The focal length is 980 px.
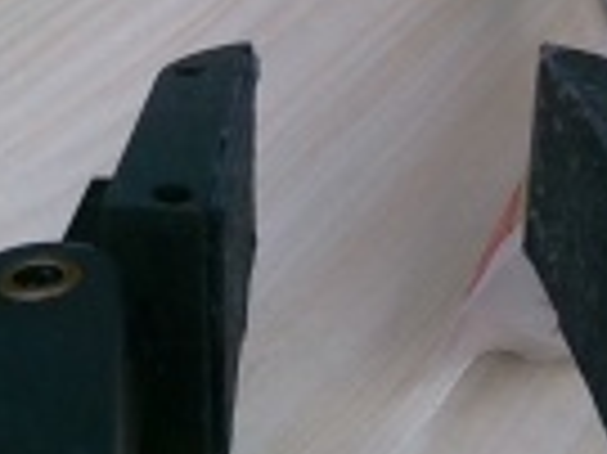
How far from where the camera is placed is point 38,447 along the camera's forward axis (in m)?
0.059

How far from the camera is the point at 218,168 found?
0.084m

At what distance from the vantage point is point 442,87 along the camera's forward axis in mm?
307

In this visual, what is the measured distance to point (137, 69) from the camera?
0.295 m

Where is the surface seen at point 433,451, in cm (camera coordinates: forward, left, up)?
(24.5, -3.2, -5.5)

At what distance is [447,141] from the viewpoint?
11.63 inches

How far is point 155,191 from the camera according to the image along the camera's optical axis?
0.265 feet

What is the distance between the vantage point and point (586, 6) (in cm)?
33.6

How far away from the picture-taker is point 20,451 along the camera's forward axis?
58mm

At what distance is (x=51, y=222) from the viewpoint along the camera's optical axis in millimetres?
266
